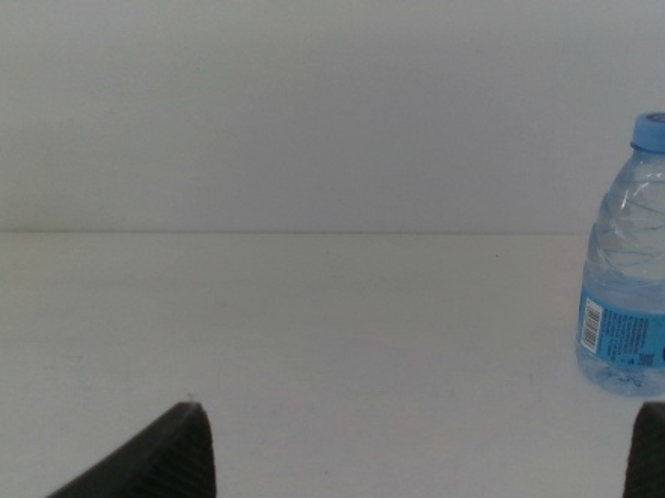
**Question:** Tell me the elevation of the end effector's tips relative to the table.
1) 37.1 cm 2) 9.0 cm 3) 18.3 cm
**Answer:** 3

